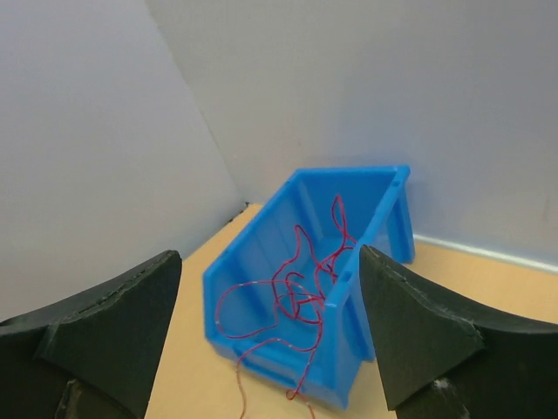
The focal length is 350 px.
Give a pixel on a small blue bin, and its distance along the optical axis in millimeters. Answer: (262, 236), 401 millimeters
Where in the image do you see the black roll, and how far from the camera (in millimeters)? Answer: I can't answer that: there isn't a black roll in the photo.
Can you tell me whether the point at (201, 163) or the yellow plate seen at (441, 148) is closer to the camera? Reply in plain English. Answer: There isn't a yellow plate in this view.
